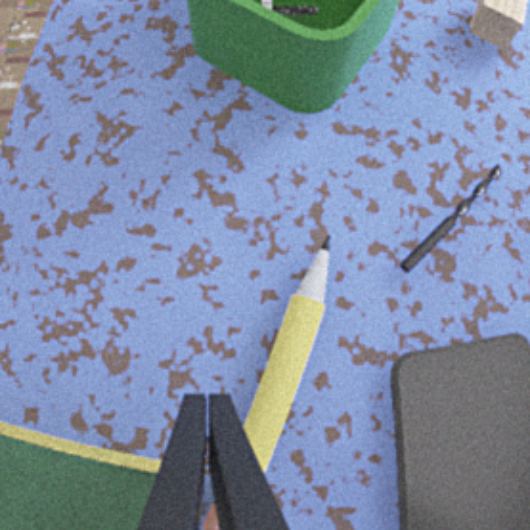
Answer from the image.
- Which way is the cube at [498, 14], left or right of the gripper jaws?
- Confirmed: right.
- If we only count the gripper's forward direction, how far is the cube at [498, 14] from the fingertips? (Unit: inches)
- Close to 3.4 in.
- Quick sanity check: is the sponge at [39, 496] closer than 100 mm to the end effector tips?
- Yes
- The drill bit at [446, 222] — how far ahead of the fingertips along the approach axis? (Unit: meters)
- Estimated 0.056 m.
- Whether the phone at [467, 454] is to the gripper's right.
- Yes
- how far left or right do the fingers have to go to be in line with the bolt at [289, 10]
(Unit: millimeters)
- 51 mm to the right, more or less.
